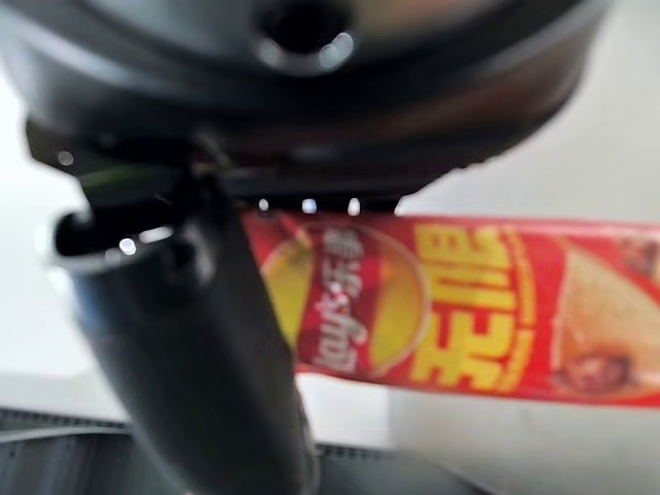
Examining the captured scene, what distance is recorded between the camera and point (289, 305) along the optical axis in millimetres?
94

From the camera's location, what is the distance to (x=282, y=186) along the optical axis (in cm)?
7.3

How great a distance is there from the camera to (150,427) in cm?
7.1

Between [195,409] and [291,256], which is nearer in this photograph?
[195,409]

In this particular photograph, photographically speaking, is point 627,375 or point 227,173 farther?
point 627,375

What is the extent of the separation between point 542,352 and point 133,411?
11.2 centimetres

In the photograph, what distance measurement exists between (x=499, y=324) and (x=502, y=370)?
14mm

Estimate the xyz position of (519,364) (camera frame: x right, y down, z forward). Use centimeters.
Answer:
(5.7, 3.2, 9.4)

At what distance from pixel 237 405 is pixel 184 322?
2.6 cm

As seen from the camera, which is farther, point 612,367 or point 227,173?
point 612,367

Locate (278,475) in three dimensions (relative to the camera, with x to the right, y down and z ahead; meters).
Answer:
(-0.014, 0.061, 0.088)

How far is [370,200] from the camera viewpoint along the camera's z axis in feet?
0.32

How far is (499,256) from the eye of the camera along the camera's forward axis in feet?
0.33

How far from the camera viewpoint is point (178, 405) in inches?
2.70

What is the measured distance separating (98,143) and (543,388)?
12.7 centimetres

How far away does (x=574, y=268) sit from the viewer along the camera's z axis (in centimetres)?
9.8

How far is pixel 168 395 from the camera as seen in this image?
67 mm
